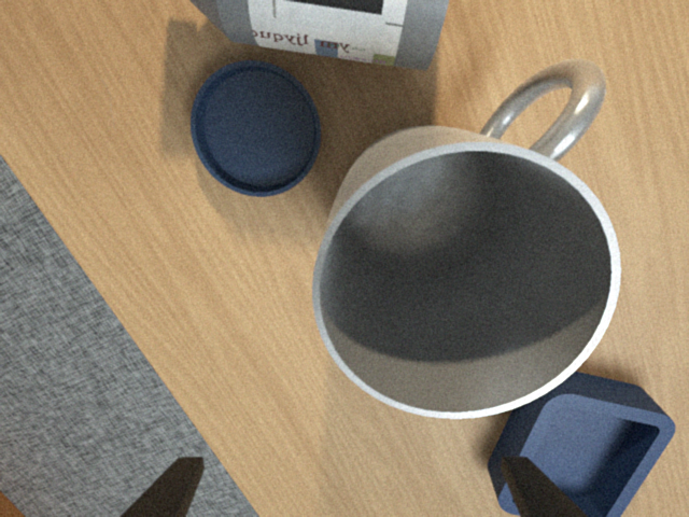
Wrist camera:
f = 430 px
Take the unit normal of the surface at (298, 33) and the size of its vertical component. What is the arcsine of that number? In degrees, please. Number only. 34
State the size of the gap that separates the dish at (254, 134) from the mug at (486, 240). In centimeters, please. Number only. 1.8
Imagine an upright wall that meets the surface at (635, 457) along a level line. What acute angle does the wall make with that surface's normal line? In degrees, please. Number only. 89
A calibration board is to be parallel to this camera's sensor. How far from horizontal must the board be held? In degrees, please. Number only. 21
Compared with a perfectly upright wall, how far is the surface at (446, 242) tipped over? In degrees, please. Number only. 90
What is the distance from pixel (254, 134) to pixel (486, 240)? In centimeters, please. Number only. 14.1
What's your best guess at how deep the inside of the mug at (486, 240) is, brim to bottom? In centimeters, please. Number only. 11.1
